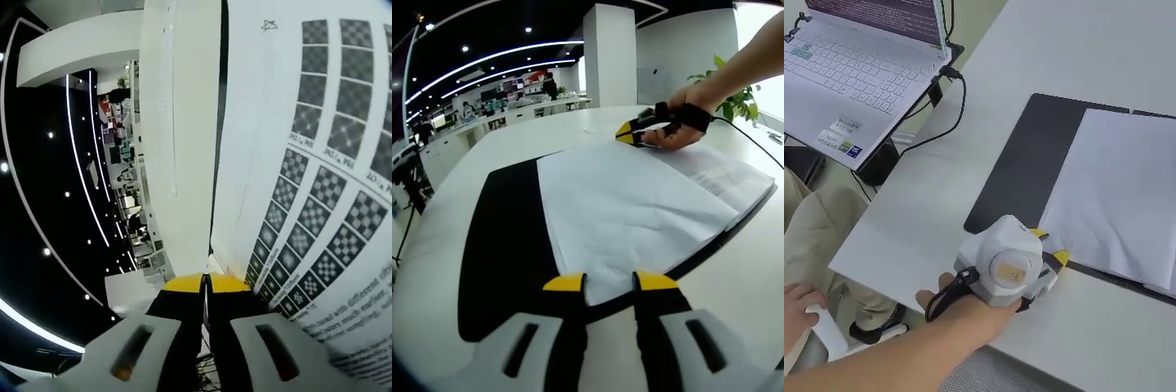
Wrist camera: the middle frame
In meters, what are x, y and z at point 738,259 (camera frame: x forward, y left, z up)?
(0.105, -0.136, -0.061)

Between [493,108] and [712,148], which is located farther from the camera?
[493,108]

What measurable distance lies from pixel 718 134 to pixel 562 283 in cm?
59.9

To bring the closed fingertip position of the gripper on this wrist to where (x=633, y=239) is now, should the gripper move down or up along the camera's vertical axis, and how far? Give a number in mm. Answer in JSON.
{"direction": "up", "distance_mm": 20}

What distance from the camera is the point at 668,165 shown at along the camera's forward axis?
236 mm

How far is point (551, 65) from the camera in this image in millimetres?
5251

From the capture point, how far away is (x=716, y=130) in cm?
46.7

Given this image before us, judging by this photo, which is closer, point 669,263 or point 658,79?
point 669,263

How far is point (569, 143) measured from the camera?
15.67 inches

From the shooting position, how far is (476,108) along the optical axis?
4.22 m

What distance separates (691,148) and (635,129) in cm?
12.3

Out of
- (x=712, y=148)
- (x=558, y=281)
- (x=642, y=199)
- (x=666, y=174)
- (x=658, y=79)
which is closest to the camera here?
(x=558, y=281)

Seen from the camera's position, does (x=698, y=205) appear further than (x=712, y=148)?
No

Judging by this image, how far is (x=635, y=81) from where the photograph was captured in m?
2.49

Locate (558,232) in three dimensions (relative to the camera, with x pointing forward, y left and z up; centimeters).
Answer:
(16.6, 2.9, -3.6)

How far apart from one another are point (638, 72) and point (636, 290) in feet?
13.51

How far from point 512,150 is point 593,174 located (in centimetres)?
29.7

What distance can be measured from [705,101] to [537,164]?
0.32 metres

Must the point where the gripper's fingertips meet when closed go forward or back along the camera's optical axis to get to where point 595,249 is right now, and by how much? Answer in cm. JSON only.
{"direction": "forward", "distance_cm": 2.9}

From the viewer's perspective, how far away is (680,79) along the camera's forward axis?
2.12 metres

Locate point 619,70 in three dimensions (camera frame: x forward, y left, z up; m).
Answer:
(2.288, -0.452, 2.106)

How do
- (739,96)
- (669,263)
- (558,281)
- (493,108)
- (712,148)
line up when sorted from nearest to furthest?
1. (558,281)
2. (669,263)
3. (712,148)
4. (739,96)
5. (493,108)

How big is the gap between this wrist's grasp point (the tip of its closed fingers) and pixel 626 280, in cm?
1.0

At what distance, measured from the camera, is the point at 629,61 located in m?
2.21

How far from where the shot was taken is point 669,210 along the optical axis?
0.535ft

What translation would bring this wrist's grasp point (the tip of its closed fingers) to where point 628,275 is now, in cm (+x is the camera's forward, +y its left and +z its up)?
(0.4, -1.1, -0.2)

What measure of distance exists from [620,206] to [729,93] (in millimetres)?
246
